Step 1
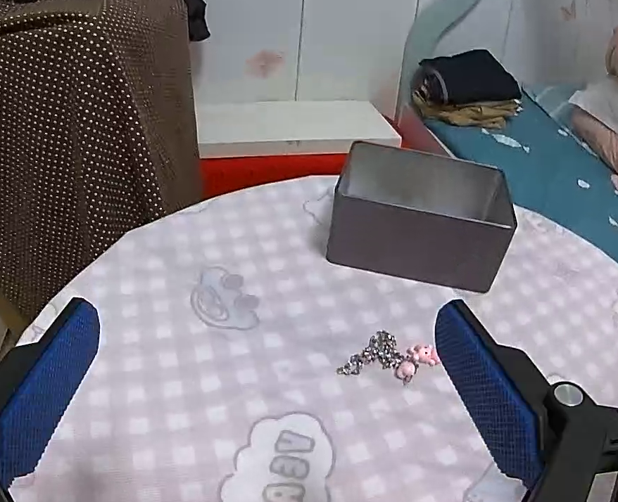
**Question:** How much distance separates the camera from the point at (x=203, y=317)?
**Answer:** 30.3 centimetres

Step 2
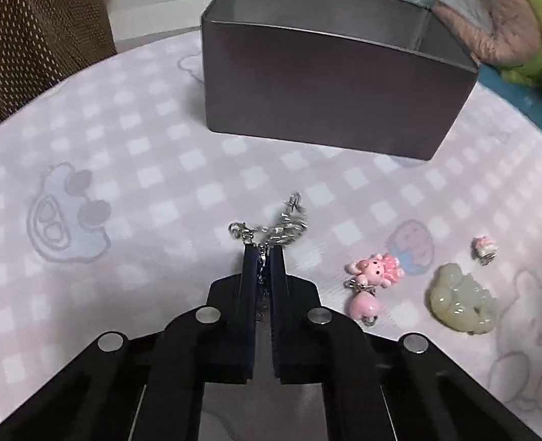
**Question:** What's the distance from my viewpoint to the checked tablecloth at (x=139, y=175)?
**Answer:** 15.0 centimetres

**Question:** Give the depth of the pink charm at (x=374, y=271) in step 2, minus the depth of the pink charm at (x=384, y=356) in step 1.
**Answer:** -15.8 centimetres

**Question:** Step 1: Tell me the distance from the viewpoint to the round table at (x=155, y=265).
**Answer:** 33.7 centimetres

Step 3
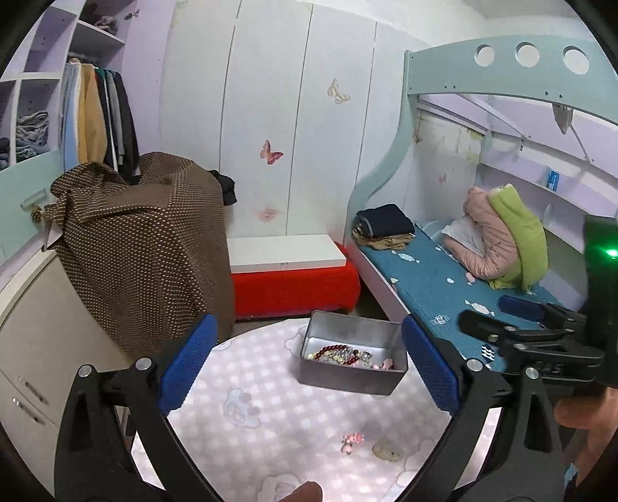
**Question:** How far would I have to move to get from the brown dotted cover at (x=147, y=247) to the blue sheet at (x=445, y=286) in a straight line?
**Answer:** 120.4 centimetres

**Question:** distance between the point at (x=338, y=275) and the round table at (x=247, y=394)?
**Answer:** 99.0 centimetres

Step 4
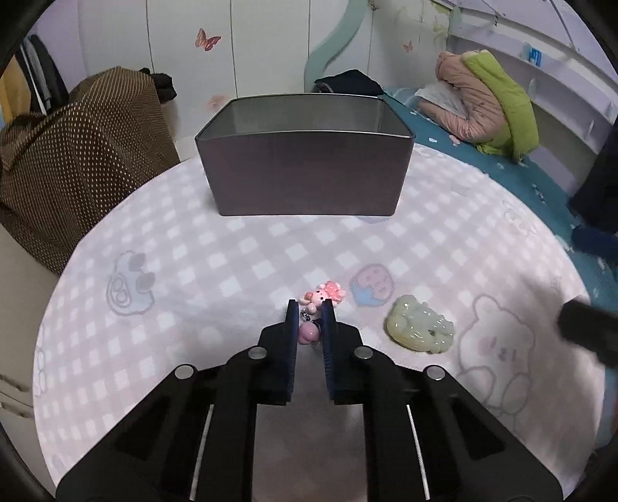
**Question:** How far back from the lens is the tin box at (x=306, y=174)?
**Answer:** 15.0 centimetres

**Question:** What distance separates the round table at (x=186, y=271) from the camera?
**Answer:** 14.8 centimetres

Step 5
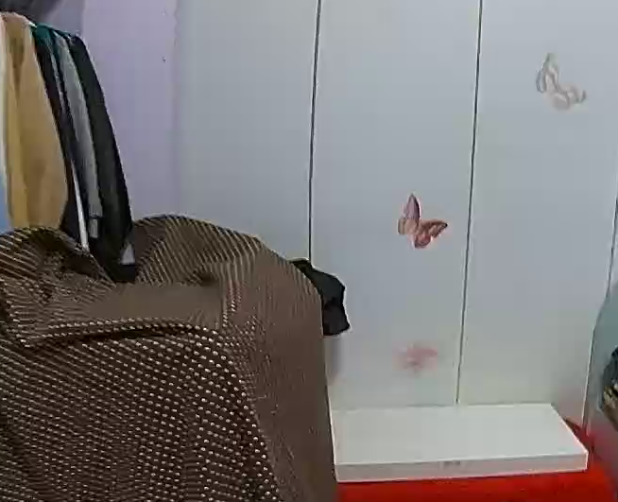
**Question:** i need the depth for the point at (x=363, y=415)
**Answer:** 147.8 centimetres

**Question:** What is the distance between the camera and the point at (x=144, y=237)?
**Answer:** 135.3 centimetres

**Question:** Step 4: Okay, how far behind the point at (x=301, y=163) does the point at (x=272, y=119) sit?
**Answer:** 5.8 centimetres

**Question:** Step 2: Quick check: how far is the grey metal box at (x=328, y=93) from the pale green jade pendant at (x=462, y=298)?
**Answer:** 11.9 centimetres

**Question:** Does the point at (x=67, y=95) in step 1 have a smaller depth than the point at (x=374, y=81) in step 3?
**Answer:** yep

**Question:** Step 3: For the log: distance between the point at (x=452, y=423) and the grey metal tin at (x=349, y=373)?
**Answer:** 25.2 centimetres

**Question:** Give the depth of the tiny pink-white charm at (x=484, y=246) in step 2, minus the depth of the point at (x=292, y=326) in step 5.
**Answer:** -81.5 centimetres

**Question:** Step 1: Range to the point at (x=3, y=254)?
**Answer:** 74.3 centimetres

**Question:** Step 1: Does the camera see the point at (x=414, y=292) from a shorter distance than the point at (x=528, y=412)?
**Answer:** nope

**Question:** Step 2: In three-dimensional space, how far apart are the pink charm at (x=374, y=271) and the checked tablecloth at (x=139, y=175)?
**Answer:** 12.3 centimetres

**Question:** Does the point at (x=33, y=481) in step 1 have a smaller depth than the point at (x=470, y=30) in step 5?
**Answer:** yep

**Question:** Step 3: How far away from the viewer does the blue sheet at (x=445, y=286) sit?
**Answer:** 101.6 centimetres

